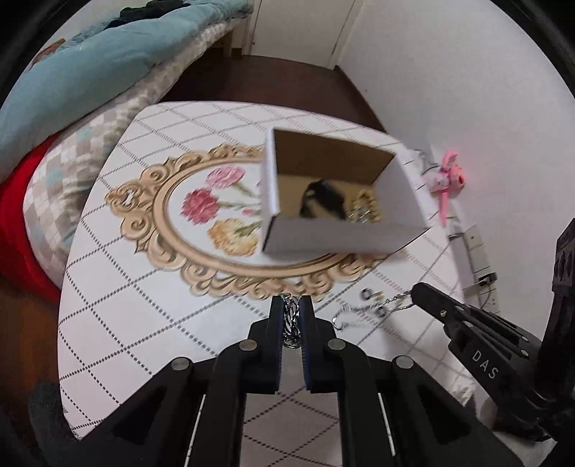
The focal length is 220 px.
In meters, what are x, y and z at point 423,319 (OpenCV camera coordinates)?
(0.176, 0.099, 0.239)

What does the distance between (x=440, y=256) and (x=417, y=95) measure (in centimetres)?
104.9

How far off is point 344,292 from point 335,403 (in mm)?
121

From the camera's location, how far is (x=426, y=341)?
226 mm

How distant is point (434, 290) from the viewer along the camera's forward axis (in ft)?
0.488

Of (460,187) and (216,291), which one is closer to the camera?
(216,291)

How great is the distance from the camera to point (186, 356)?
0.164 metres

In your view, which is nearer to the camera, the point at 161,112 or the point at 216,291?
the point at 216,291

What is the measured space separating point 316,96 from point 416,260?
1.466m

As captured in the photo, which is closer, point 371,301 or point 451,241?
point 371,301

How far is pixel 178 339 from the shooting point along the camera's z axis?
0.555 feet

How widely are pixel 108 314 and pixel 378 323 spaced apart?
28.9 cm

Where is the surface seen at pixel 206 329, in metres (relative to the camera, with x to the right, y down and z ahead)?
(-0.076, 0.078, 0.181)

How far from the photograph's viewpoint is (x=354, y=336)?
21.0 cm

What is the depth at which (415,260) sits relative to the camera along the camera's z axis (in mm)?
276

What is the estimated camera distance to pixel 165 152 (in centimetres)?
25.3

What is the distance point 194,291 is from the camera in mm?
192
